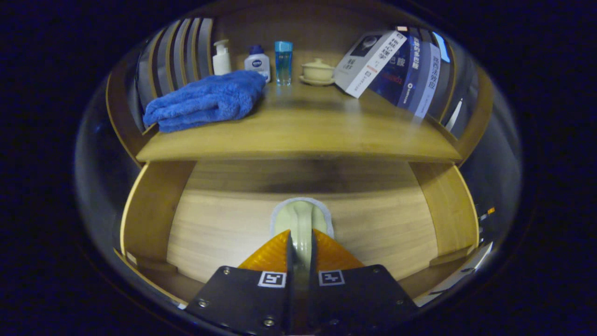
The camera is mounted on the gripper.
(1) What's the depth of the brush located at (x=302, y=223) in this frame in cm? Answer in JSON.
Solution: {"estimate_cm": 14.3}
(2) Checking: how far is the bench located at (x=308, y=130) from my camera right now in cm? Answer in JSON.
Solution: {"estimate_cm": 15.8}
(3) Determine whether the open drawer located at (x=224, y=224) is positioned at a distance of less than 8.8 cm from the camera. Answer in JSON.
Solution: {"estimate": false}
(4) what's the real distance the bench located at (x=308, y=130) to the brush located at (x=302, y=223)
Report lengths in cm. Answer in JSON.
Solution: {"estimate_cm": 11.0}
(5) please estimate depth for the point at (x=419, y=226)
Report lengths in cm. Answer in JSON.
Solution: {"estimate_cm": 19.8}
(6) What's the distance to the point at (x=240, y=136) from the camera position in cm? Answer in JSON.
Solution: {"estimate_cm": 14.7}
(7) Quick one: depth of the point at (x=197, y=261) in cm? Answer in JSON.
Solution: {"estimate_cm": 14.9}
